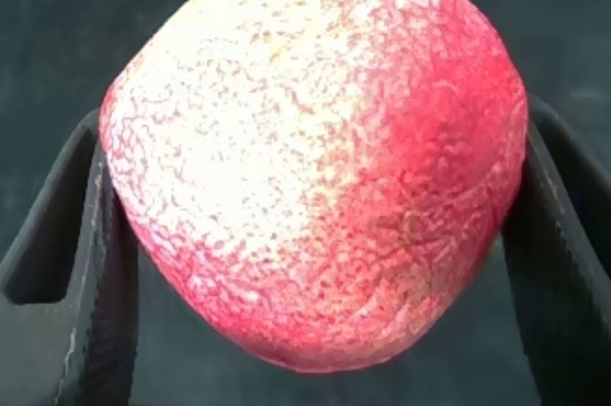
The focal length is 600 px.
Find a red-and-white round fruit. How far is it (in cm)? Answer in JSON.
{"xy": [315, 121], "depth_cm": 8.3}
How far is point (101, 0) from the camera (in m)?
0.160
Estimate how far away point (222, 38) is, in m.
0.090
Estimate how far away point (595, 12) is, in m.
0.166
